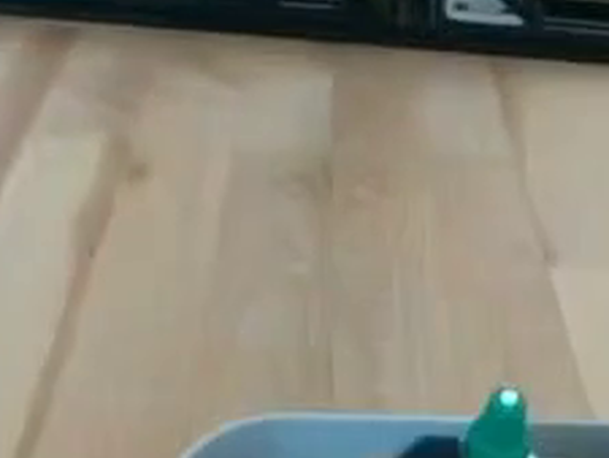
Input: Tell me if pixel (77,182) is nearer to the camera than 800 millimeters.
Output: Yes.
Input: How far from the camera would you say pixel (334,421) is in mm?
Output: 201 millimeters.
Input: how far is it pixel (220,33) to pixel (445,234)
Measure in mm.
Output: 219 millimeters.
